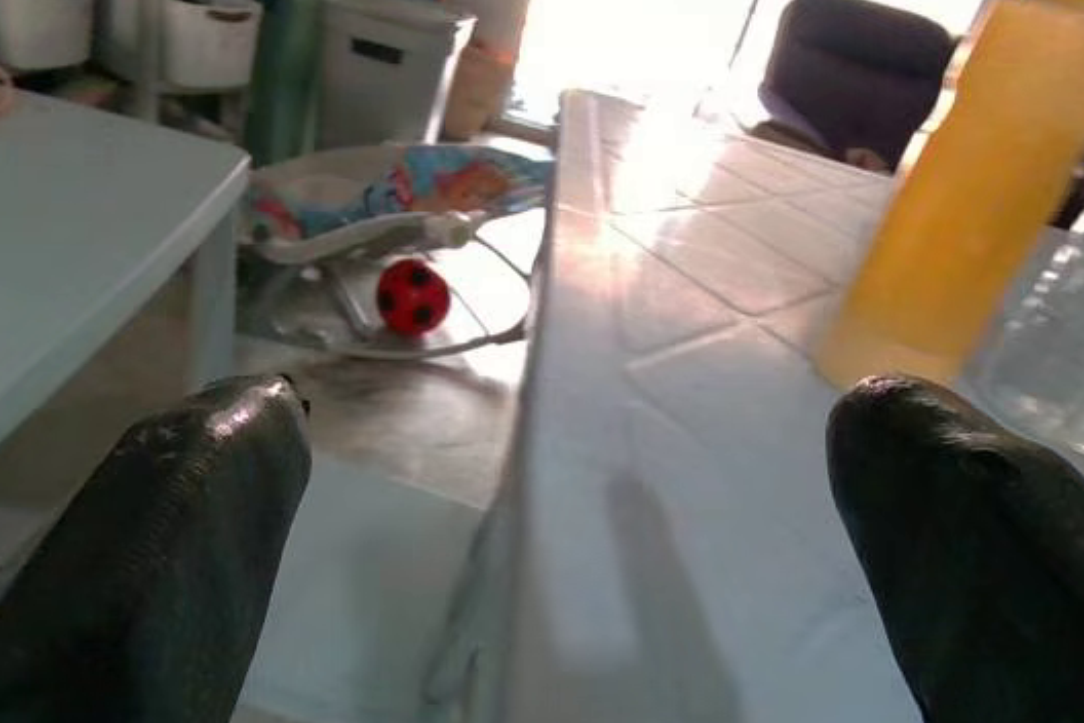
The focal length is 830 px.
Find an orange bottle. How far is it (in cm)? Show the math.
Position in the image: (1060, 48)
Opposite edges: (930, 135), (1055, 211)
Apparent span = √((1055 − 930)² + (211 − 135)²) = 146 px
Real span ≈ 5.0 cm
Depth = focal length × real span / apparent span = 830 × 5.0 / 146 = 28.4 cm
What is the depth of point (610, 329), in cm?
33.0
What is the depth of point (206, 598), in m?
0.071
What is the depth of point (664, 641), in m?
0.193
